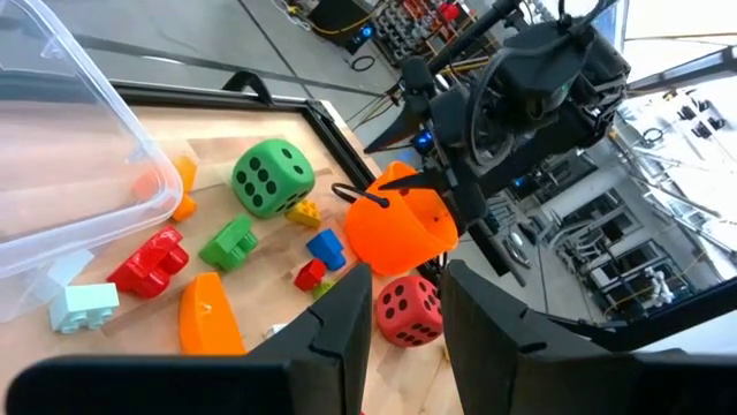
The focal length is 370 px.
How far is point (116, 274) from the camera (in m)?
0.30
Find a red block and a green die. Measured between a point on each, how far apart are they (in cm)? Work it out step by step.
Red block: at (142, 277), depth ≈ 30.7 cm
Green die: at (272, 183), depth ≈ 47.7 cm
Offset in the image plane ≈ 11.0 cm
Depth offset = 47.7 - 30.7 = 17.0 cm
Total distance = √(offset in the image plane² + depth offset²) = √(11.0² + 17.0²) = 20.2 cm
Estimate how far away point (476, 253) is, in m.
1.18
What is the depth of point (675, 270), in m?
4.69
